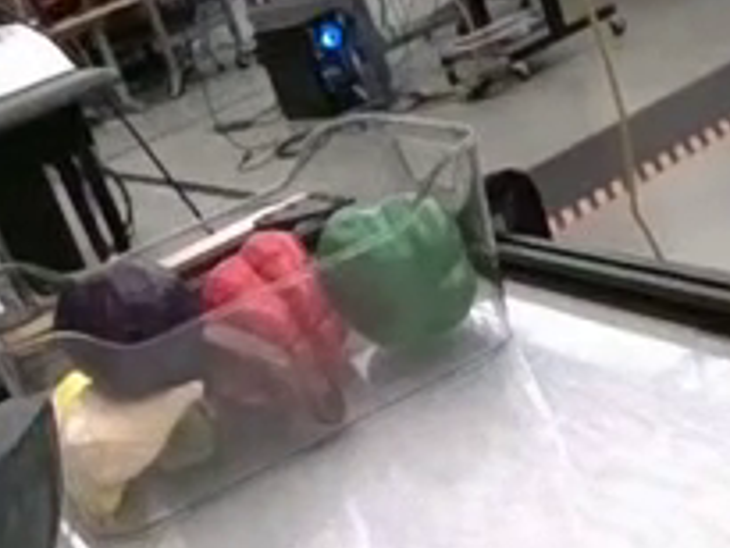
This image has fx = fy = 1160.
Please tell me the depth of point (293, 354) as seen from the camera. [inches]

21.4 inches.

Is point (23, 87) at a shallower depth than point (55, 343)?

No.

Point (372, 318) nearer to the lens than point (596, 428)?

No.

